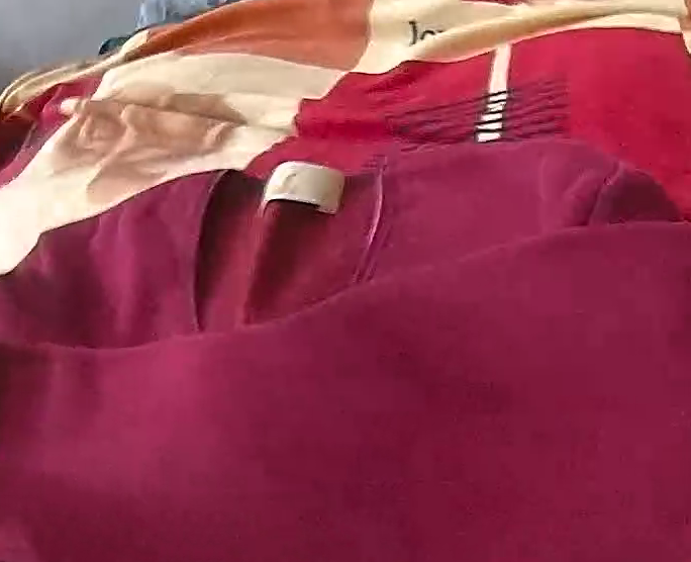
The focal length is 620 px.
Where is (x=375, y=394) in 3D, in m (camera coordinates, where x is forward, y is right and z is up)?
(0.181, 0.009, -0.033)

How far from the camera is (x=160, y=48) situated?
57.1 centimetres

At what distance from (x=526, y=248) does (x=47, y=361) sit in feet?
0.68

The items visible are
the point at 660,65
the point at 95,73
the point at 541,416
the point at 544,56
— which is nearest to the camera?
the point at 541,416

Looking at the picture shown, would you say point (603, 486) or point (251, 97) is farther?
point (251, 97)

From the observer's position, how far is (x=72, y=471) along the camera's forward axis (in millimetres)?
212

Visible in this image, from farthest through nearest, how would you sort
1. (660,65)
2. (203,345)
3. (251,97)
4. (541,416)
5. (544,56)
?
(251,97), (544,56), (660,65), (203,345), (541,416)

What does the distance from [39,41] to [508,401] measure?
1718 mm

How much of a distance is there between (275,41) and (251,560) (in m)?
0.47

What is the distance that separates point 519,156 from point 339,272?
83 mm

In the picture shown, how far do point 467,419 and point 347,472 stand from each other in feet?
0.13

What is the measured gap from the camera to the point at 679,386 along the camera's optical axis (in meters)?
0.14

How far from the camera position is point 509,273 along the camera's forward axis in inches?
6.69

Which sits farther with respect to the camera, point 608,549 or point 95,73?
point 95,73

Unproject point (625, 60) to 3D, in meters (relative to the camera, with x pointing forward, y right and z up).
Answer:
(0.349, 0.165, 0.149)

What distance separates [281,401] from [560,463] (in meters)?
0.09

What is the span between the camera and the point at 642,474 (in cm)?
13.0

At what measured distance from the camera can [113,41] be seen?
2.701 feet

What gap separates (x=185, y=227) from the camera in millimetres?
293

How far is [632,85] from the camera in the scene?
0.33 meters

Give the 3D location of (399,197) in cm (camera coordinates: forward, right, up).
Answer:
(24.9, 2.1, 3.4)

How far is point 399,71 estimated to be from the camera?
0.46m
